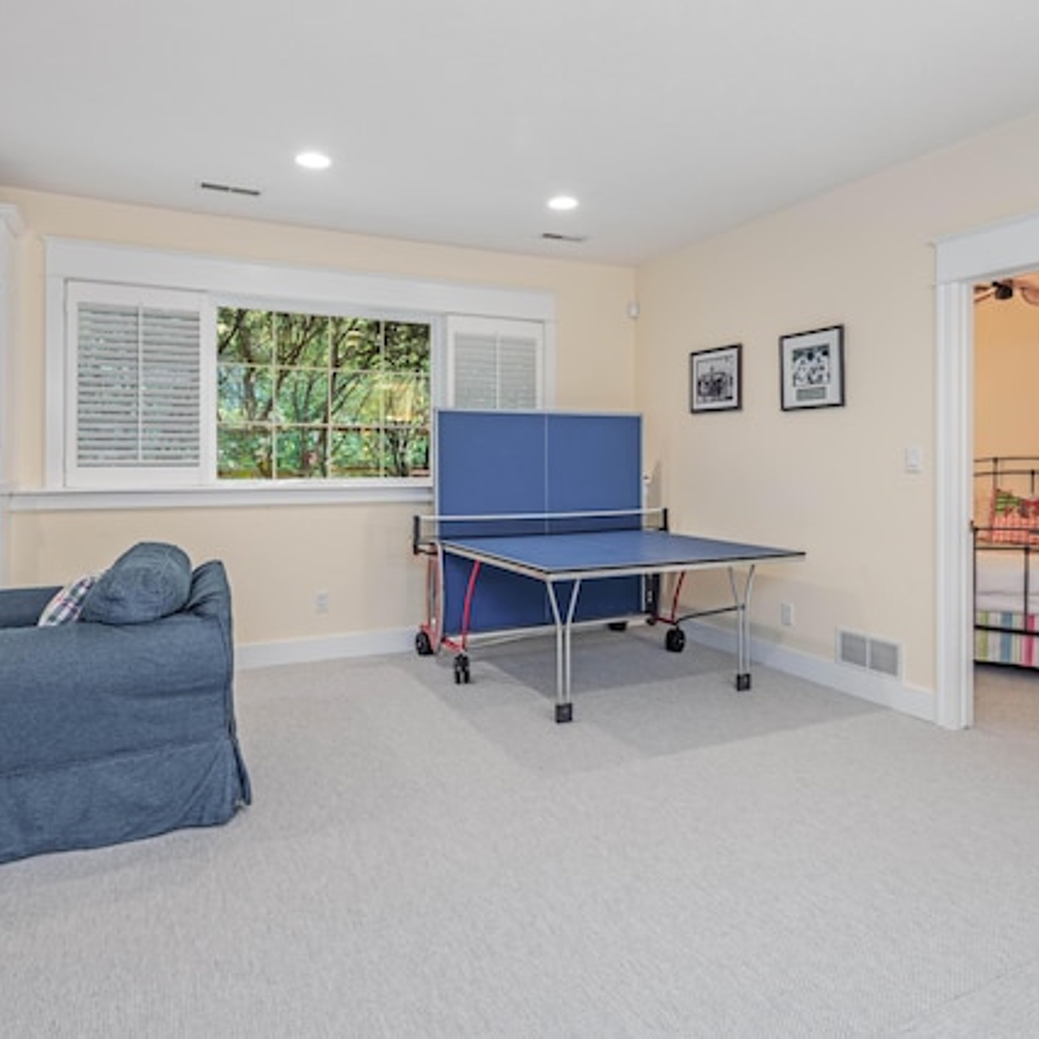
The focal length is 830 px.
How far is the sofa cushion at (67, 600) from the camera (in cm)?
276.0
